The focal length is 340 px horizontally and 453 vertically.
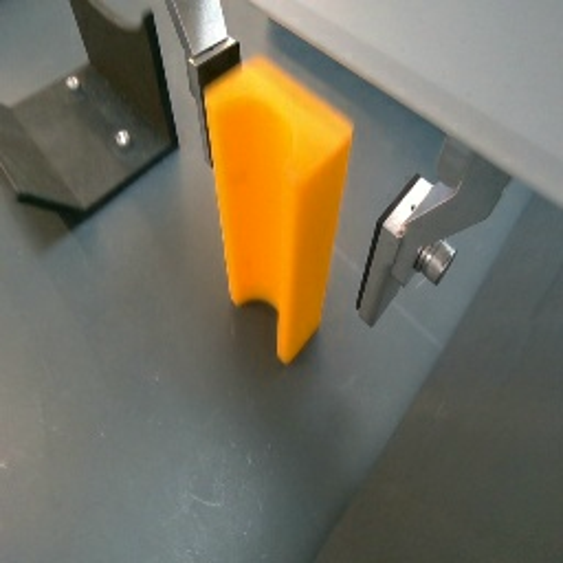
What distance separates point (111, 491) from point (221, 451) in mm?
52

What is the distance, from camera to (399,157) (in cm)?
25.8

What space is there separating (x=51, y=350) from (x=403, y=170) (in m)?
0.244

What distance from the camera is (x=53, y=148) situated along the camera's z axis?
24.9 cm

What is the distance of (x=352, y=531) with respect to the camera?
13.9 centimetres

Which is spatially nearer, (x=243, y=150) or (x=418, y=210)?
(x=418, y=210)

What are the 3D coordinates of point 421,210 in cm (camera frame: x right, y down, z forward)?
(4.3, -1.6, 10.0)

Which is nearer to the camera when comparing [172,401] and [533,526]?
[533,526]

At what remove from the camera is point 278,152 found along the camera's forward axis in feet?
0.421

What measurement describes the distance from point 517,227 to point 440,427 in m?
0.133

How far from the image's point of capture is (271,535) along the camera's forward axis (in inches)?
5.94

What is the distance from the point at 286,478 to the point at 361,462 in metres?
0.036

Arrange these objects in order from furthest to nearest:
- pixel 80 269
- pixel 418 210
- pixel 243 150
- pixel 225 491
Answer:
pixel 80 269 > pixel 225 491 > pixel 243 150 > pixel 418 210

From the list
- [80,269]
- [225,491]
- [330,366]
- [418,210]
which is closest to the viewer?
[418,210]

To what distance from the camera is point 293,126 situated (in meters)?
0.114

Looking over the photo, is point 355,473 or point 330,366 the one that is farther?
point 330,366

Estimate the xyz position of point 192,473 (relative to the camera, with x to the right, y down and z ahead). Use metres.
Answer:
(-0.039, 0.068, 0.162)

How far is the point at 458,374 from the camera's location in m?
0.162

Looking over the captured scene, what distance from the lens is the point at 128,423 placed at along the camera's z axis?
17.1cm

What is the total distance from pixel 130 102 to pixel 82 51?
0.326ft

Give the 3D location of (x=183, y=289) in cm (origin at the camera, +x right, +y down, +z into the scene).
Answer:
(-5.5, 0.3, 20.6)

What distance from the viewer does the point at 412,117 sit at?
0.915ft

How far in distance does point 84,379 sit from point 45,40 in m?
0.283
